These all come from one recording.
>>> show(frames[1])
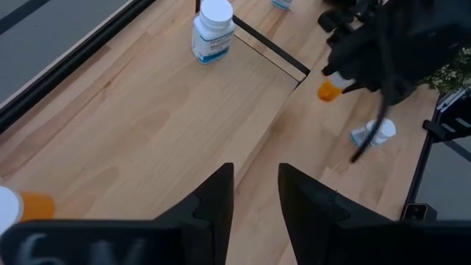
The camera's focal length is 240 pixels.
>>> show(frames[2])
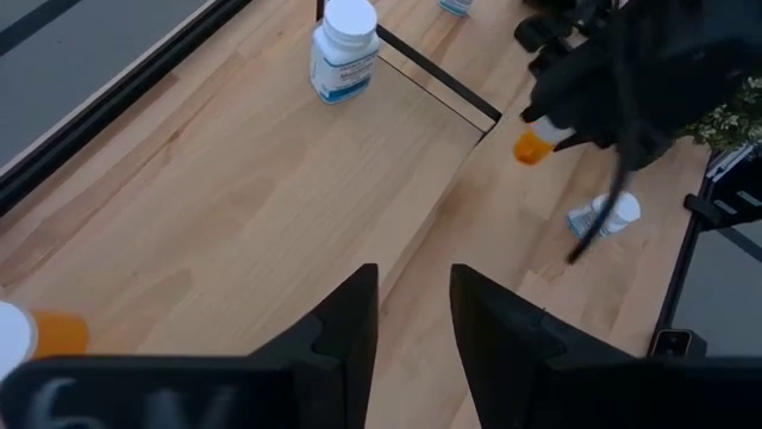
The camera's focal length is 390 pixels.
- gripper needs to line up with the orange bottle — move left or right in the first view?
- Right.
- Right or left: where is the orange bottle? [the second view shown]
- Right.
